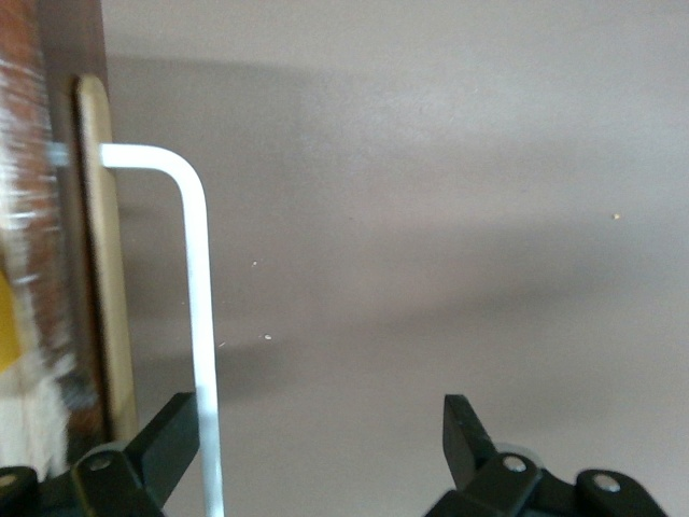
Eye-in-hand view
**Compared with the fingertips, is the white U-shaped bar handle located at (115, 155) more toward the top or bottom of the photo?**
Top.

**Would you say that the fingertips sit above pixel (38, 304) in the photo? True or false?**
False.

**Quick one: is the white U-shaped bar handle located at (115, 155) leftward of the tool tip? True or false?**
True.

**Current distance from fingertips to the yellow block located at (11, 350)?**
0.106 meters.

